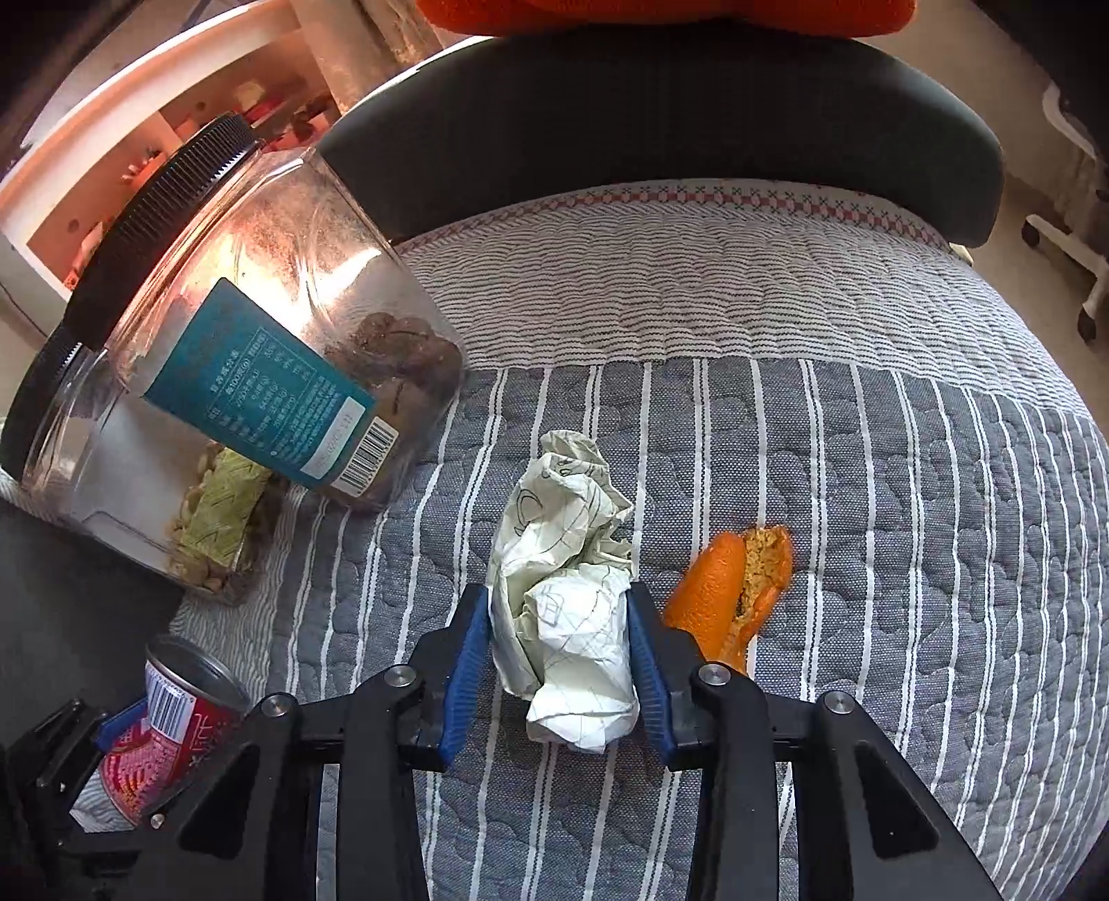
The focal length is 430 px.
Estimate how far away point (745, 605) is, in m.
0.119
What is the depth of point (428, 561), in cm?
16.2
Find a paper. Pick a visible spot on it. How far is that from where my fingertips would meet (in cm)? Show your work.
Where the fingertips would meet: pixel (560, 604), depth ≈ 12.9 cm
Paper: pixel (560, 574), depth ≈ 12.0 cm
Ahead = object depth - fingertip depth = 12.0 - 12.9 = -0.9 cm
Right of the fingertips ≈ 0.0 cm
Down from the fingertips ≈ -1.2 cm
Distance = √(ahead² + right² + down²) = √((-0.9)² + 0.0² + (-1.2)²) = 1.5 cm
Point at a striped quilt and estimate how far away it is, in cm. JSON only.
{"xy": [764, 351], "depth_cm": 15.1}
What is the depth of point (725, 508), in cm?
13.7
